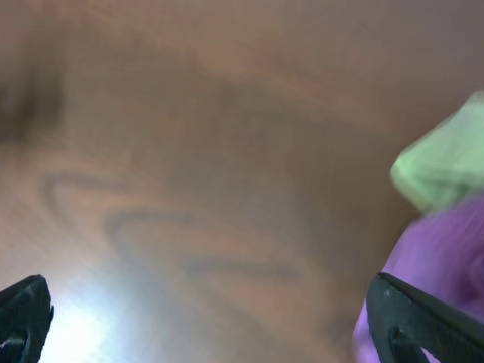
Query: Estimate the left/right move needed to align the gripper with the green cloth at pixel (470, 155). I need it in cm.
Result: Right 22.5 centimeters
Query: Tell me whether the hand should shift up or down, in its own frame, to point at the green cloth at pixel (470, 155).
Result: Down
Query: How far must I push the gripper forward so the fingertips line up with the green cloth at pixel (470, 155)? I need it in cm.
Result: Approx. 18.9 centimeters
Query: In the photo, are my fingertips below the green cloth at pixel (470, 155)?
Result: Yes
